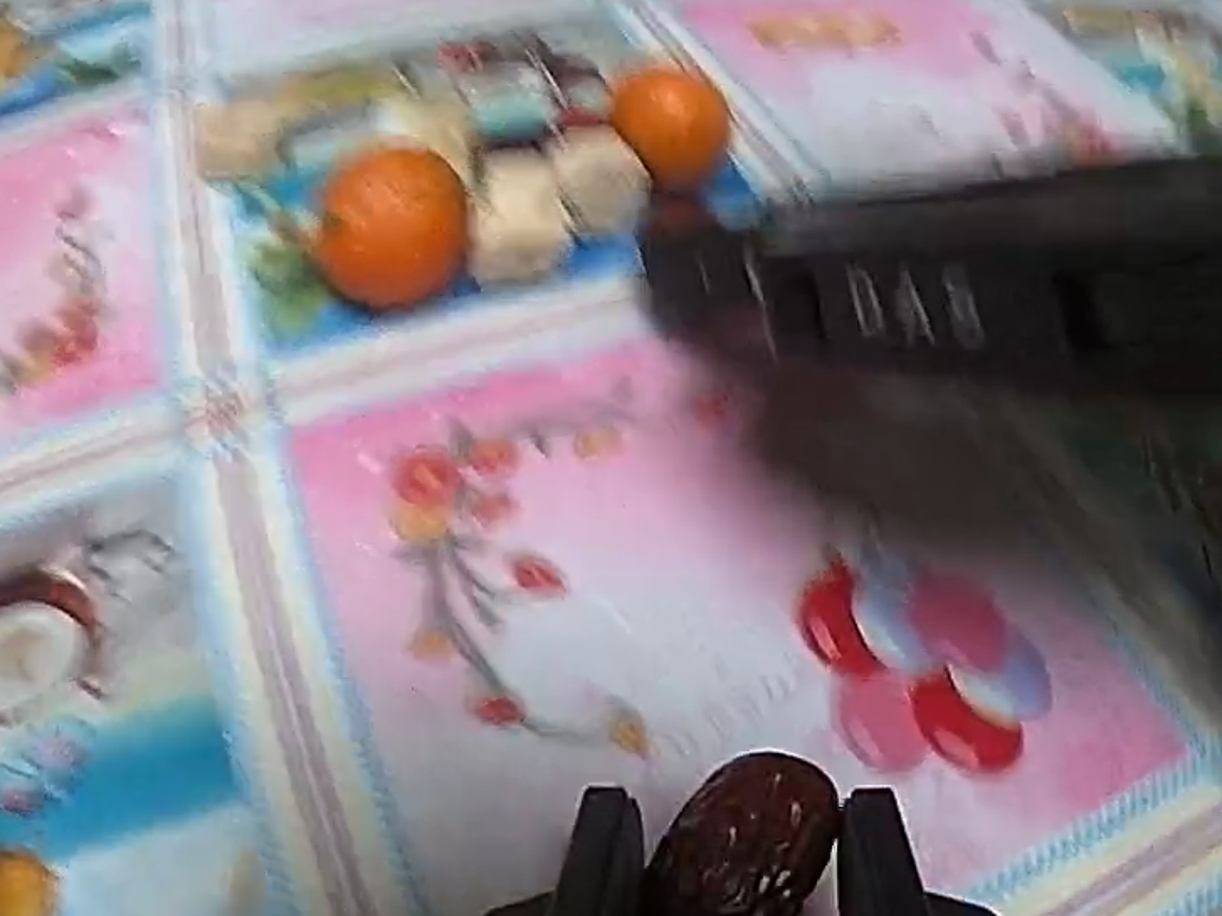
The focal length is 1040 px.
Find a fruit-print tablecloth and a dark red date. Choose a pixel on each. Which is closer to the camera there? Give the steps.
Fruit-print tablecloth: pixel (584, 508), depth ≈ 17.9 cm
Dark red date: pixel (747, 861), depth ≈ 11.5 cm
Depths: 11.5 < 17.9
Closer: dark red date
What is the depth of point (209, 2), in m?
0.288
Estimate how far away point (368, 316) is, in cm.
20.2
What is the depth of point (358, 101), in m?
0.252
